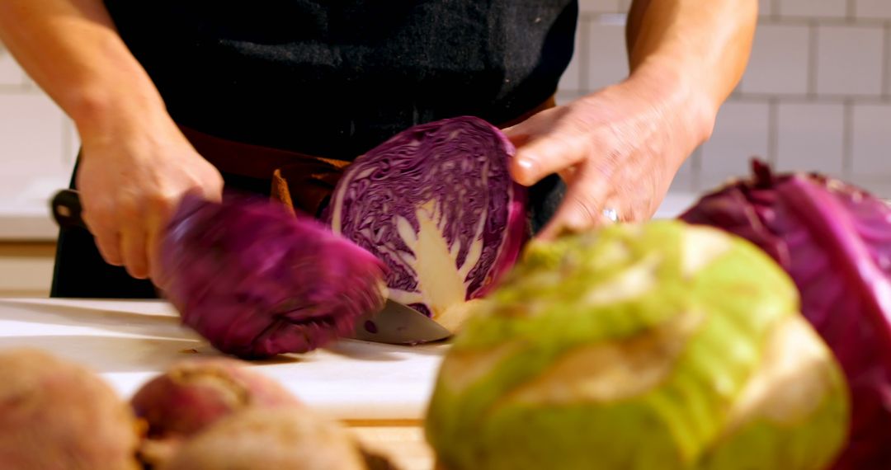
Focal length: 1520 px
Measured across, the knife comes to 4.0 centimeters.
Comparing the root vegetable at column 200, row 400 with the knife, the object at greater depth is the knife.
In real life, the knife is about 32.7 centimeters long.
